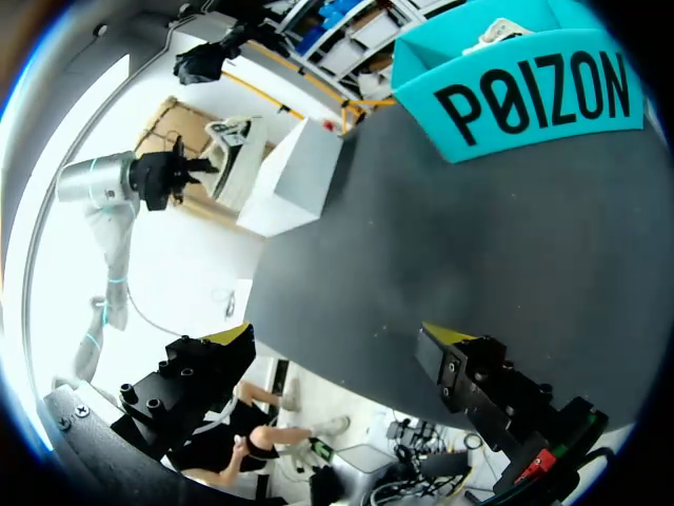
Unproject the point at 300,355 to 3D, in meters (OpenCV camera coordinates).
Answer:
(-0.075, 0.220, 0.423)

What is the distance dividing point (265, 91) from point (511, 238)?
254.2 centimetres

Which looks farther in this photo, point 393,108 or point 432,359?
point 393,108

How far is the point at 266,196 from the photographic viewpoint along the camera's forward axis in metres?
0.523

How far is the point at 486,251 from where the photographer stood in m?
0.224

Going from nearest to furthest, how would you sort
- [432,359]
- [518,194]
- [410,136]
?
[432,359] < [518,194] < [410,136]

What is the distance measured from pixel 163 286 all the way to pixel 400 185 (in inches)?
62.93

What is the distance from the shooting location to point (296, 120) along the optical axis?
197.4 centimetres

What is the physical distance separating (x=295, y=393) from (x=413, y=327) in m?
1.633

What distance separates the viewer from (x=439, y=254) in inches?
10.85

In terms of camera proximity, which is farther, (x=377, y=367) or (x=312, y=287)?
(x=312, y=287)

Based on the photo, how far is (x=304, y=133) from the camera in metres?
0.566

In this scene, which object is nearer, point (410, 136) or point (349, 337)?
point (349, 337)

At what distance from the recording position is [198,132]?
4.369ft

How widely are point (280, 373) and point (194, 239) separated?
1.267 meters

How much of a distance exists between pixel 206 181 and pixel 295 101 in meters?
2.213

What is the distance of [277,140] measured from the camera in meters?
1.849

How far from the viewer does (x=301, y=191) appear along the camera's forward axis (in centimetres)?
54.7

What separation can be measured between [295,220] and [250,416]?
1.222 m

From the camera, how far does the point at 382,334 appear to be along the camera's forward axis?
298 millimetres

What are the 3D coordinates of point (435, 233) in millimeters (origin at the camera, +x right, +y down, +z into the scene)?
(138, -23, 293)

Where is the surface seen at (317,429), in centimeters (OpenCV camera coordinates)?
(-12.0, 110.9, 104.5)

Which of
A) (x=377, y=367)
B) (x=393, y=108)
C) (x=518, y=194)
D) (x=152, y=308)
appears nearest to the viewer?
(x=518, y=194)
